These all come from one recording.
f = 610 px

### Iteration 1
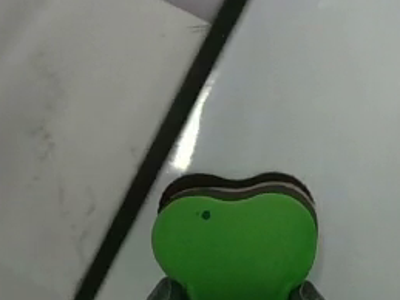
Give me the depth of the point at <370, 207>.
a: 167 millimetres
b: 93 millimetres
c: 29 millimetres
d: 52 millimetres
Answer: a
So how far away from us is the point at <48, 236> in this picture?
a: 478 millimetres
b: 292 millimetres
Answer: b
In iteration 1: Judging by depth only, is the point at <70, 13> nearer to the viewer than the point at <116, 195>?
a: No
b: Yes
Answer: a

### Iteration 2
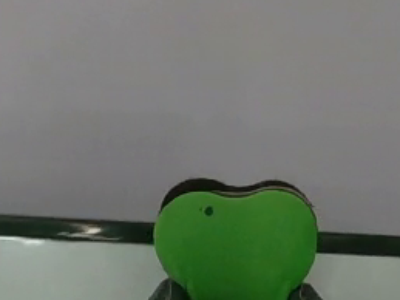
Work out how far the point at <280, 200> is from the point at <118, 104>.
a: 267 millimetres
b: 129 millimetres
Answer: b

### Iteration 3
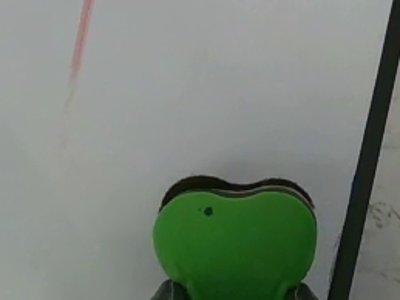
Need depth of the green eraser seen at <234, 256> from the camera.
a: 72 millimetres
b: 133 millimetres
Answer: b
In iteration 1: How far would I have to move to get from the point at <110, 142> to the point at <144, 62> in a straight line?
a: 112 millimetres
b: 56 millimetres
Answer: b
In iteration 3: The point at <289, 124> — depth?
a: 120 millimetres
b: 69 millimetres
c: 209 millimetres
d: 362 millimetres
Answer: c
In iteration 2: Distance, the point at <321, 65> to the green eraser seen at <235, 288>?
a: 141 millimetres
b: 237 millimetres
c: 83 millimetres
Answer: a
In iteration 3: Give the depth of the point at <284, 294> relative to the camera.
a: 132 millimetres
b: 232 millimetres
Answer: a
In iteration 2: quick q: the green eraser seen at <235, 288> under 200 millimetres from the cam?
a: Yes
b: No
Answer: a
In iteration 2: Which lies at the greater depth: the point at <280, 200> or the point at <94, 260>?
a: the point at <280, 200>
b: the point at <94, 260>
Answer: b
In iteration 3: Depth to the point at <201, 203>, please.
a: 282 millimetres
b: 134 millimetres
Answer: b
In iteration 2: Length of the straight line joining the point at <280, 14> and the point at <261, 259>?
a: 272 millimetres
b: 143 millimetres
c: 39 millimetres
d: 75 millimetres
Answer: b
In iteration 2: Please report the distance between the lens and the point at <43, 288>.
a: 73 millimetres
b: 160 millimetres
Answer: b
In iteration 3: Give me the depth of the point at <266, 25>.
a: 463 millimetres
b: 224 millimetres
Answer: b
